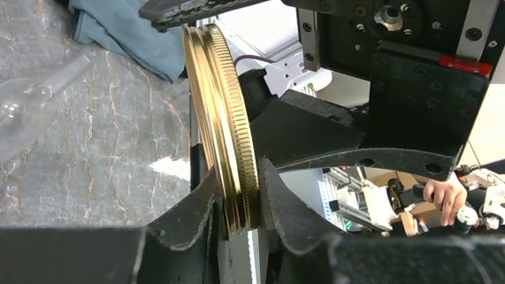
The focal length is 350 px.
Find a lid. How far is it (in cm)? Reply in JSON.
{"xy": [219, 110], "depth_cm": 10.0}
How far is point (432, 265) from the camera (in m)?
0.032
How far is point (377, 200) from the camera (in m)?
1.148
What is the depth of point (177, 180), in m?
0.534
